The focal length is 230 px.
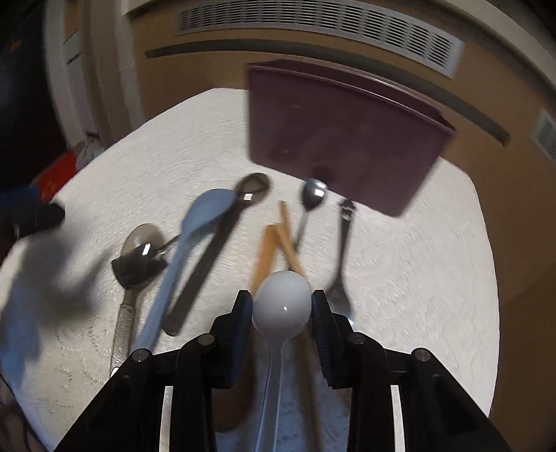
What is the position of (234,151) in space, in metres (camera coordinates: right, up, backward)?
(-0.050, 0.086, -0.245)

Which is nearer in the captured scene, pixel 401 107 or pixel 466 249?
pixel 401 107

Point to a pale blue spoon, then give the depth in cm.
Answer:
[199,224], 15.7 cm

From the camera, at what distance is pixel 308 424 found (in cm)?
8.9

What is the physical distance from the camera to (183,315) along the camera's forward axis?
126 millimetres

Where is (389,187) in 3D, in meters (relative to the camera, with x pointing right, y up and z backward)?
(0.099, 0.036, -0.181)

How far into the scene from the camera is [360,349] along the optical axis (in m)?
0.067

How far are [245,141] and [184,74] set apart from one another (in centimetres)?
39.0

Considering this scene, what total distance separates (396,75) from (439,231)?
0.279 m

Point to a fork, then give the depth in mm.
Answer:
(339, 292), 139 mm

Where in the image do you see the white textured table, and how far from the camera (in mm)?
[410,301], 143 mm

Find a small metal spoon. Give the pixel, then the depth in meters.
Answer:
[313,195], 0.198 meters

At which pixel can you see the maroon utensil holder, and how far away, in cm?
[337,136], 17.2 cm

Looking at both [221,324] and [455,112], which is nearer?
[221,324]

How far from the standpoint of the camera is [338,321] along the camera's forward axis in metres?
0.087

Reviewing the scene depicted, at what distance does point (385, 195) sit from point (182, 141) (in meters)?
0.245

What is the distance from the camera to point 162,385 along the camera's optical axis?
2.27 inches

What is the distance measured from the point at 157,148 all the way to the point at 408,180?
11.17 inches

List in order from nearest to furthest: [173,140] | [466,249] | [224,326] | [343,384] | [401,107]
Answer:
1. [343,384]
2. [224,326]
3. [401,107]
4. [466,249]
5. [173,140]

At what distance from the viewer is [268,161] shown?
224 millimetres

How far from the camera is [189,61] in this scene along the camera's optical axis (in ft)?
1.340

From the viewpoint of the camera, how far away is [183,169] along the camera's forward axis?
21.9cm

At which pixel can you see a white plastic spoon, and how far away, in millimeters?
[281,308], 110 millimeters
